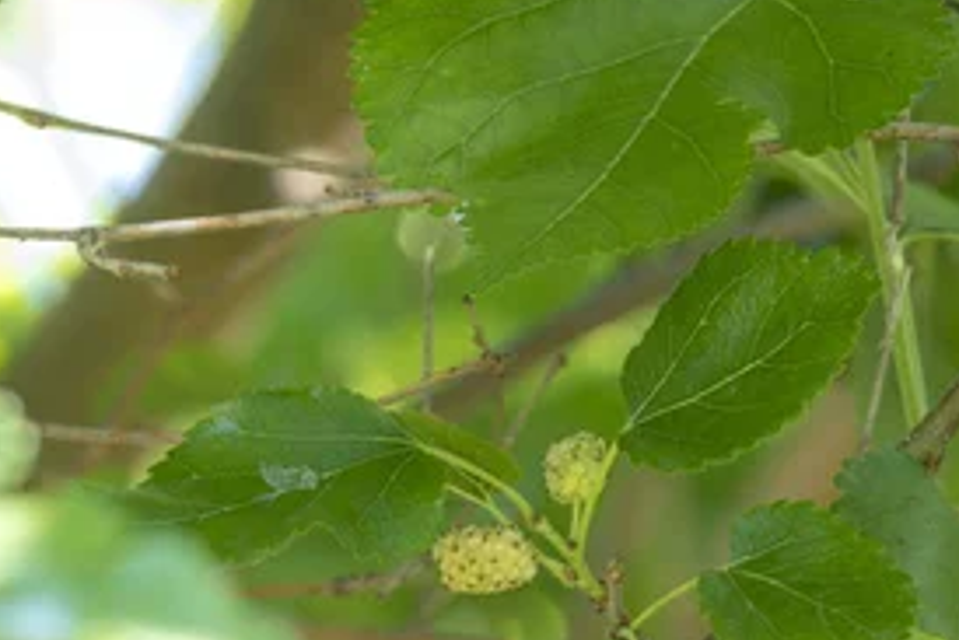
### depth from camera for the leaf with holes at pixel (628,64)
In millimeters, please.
557

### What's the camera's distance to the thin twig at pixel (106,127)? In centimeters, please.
60.5

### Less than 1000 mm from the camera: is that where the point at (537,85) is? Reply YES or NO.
YES

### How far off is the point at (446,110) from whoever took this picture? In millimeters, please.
554

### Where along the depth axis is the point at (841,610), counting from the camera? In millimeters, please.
529

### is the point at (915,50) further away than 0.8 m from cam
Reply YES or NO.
NO

